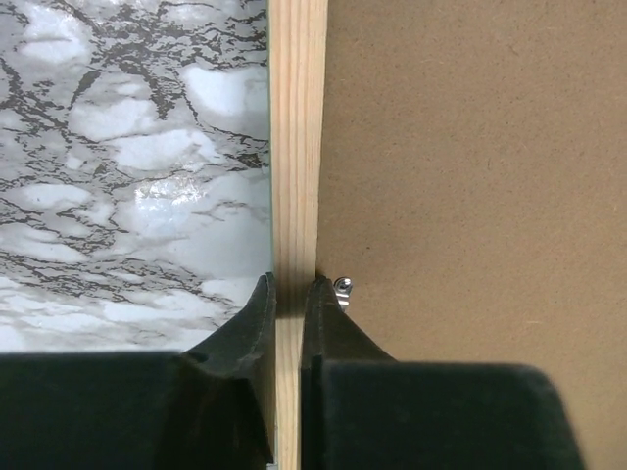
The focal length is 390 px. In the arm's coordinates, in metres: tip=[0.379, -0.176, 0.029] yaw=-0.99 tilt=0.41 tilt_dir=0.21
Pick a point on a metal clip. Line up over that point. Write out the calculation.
Metal clip: at (343, 286)
Going straight down, the gripper lands at: (299, 288)
Offset right in the image ≈ 0.019 m
Offset up in the image ≈ -0.006 m
Image right, in the arm's axes = (cos(yaw), sin(yaw)) = (cos(-0.99), sin(-0.99)) = (0.549, -0.836)
Image up, in the arm's axes = (-sin(yaw), cos(yaw)) = (0.836, 0.549)
Move = offset right · image right + offset up · image up = 0.019 · (0.549, -0.836) + (-0.006) · (0.836, 0.549) = (0.005, -0.019) m
Target = tip + move = (0.379, -0.176) + (0.005, -0.019) = (0.384, -0.195) m
Length of the move = √(0.005² + (-0.019)²) = 0.01965 m
Lined up already (within 0.02 m)? 0.01965 < 0.02, so yes
